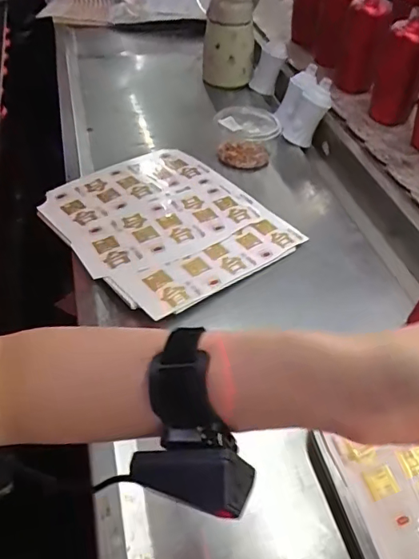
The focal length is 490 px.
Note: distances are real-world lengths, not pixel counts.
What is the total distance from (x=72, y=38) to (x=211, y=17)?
31.3cm

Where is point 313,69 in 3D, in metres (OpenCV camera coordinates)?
(0.196, -0.396, 0.915)

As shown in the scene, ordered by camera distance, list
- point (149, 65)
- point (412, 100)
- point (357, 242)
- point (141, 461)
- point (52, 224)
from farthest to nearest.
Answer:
1. point (149, 65)
2. point (412, 100)
3. point (357, 242)
4. point (52, 224)
5. point (141, 461)

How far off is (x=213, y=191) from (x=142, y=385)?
1.616ft

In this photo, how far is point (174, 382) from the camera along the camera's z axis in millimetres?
280

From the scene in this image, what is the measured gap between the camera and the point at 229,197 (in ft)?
2.39

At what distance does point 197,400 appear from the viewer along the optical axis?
279 mm

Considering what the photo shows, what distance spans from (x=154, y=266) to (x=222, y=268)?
0.09m

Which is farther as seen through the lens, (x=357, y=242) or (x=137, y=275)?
(x=357, y=242)

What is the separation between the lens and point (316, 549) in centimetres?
41.2

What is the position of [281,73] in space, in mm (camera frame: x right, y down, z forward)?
(162, -459, 1083)

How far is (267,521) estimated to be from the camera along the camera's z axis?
0.42 metres

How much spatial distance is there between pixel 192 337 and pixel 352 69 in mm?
921

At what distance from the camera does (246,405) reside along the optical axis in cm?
27.7

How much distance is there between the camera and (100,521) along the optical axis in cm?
40.3

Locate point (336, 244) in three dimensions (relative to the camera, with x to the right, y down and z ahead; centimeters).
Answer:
(19.5, -5.4, 75.1)

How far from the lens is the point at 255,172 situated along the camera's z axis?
0.84m

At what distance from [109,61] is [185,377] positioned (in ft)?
3.33

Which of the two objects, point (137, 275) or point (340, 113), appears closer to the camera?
point (137, 275)

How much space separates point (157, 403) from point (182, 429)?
20mm

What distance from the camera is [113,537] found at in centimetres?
39.6

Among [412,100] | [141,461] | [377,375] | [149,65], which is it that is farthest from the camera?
[149,65]

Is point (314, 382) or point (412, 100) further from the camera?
point (412, 100)
